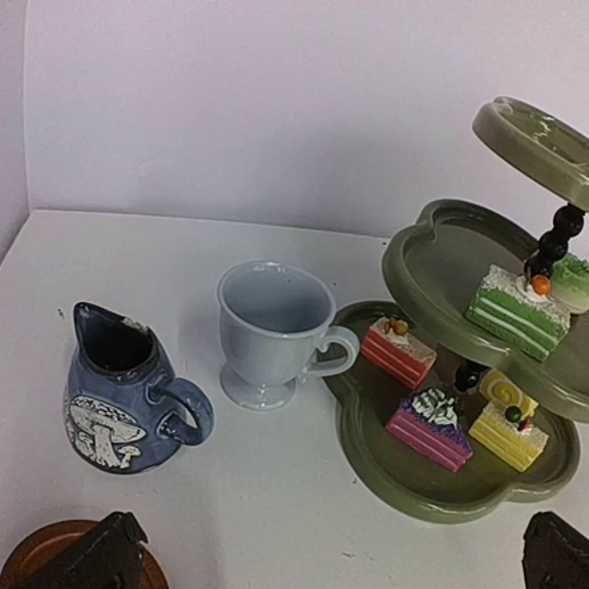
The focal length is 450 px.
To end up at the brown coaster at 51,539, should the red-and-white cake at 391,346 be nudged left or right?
left
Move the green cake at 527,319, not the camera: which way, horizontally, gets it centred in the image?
left
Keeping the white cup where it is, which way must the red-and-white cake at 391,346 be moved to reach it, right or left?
left
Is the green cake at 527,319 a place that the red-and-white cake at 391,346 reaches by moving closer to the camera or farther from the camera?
closer
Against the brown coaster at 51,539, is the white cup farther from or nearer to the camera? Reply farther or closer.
farther
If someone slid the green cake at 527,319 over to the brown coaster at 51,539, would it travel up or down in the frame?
down
